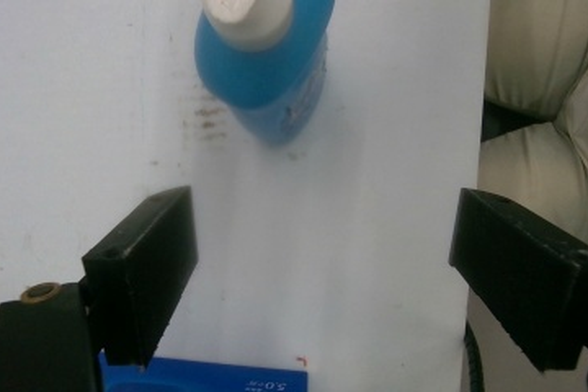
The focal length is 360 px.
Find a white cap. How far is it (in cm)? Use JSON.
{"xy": [252, 22], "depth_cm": 12.0}
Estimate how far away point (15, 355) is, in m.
0.053
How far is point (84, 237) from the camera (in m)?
0.328
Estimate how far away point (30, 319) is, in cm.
6.0
